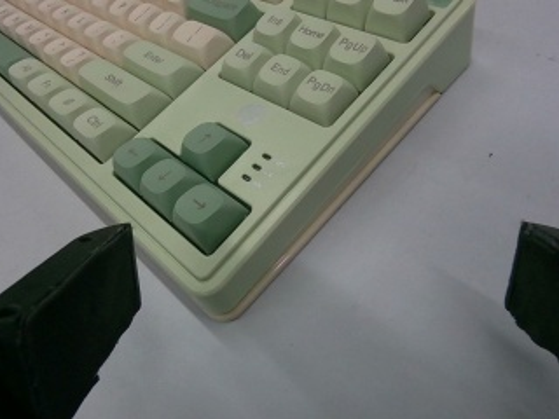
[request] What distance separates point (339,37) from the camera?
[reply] Roughly 13.4 cm from the viewpoint.
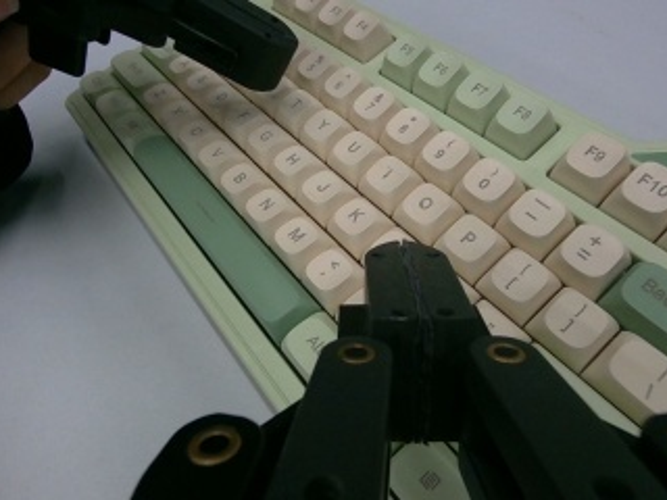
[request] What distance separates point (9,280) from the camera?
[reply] Roughly 21.5 cm from the viewpoint.
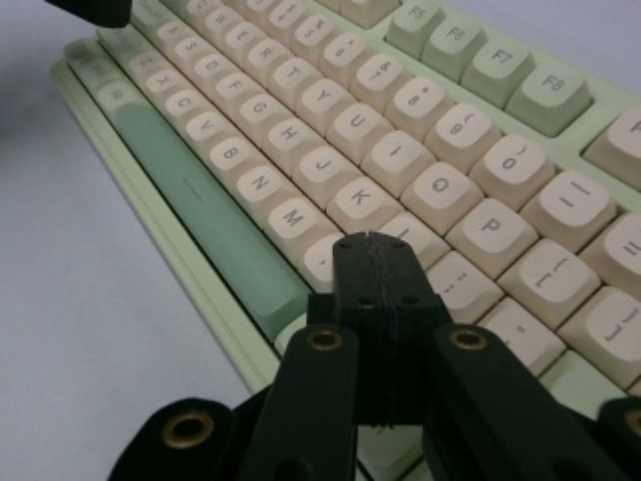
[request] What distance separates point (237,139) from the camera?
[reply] Roughly 15.5 cm from the viewpoint.
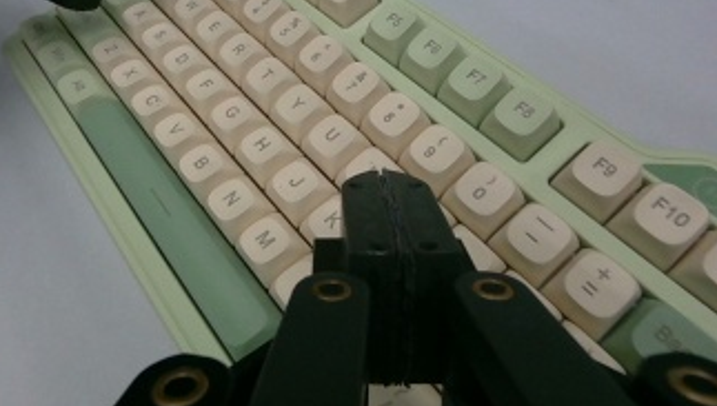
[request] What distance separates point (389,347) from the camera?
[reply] Roughly 7.6 cm from the viewpoint.
